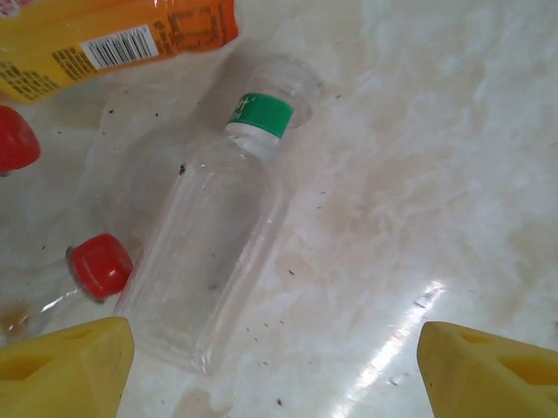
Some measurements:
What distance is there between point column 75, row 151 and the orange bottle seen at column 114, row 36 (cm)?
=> 7.5
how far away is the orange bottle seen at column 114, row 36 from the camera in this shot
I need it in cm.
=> 16.3
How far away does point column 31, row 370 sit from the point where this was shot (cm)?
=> 7.1
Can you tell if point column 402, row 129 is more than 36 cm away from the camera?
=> no
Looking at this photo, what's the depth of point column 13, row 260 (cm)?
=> 19.3
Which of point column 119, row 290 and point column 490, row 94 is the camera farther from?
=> point column 490, row 94
